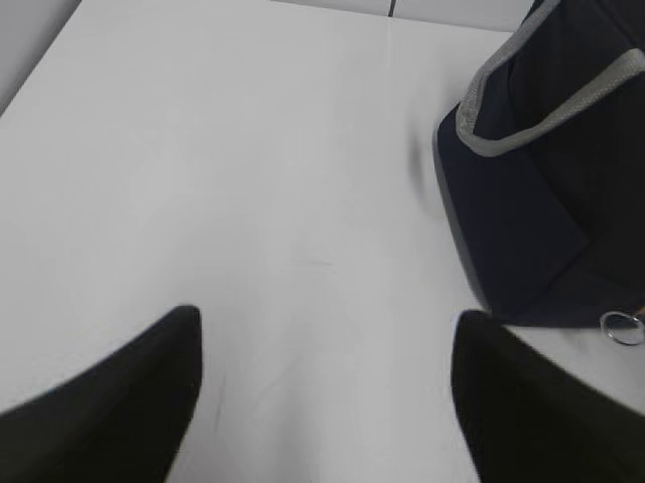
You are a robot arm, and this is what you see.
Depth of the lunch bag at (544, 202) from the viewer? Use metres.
0.339 m.

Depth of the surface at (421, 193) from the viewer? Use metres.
0.474 m.

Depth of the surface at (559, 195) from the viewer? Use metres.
0.327 m.

